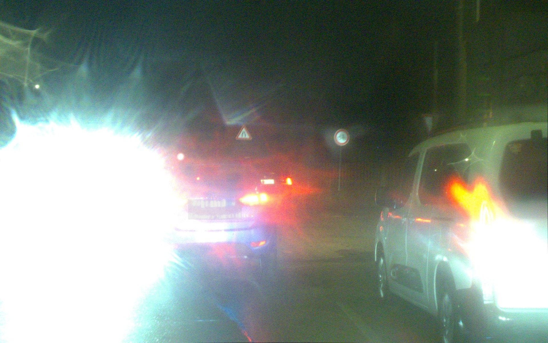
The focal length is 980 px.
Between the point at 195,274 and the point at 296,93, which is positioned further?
the point at 296,93

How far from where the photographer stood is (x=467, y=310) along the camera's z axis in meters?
6.23

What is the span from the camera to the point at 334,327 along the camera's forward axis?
10.3m

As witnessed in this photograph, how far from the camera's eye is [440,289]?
7.73 meters

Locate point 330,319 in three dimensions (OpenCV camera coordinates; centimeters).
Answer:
(64, 165, 1078)

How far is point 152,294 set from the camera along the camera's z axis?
41.6 feet

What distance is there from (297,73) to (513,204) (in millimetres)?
29396

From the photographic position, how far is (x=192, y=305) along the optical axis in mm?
12314

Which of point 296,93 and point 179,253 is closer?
point 179,253

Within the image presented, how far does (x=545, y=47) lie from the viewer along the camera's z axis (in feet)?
137

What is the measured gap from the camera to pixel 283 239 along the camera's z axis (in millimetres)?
12602

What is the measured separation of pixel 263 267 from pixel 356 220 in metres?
23.8

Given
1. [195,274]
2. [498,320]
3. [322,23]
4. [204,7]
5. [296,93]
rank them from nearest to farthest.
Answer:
[498,320], [195,274], [322,23], [204,7], [296,93]

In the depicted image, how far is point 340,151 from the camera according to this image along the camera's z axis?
3609cm

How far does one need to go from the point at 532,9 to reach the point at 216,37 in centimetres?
1481

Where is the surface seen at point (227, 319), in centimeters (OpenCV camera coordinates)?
(-57, 191, 1242)

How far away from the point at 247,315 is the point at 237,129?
37.6m

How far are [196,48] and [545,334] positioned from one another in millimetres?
35995

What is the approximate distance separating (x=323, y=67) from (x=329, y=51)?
63 cm

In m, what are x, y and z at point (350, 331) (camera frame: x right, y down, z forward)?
(0.79, 1.65, 9.92)

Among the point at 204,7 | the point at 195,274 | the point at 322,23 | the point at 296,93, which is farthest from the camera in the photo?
the point at 296,93

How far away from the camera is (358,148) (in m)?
36.1

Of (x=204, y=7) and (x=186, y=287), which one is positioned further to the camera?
(x=204, y=7)
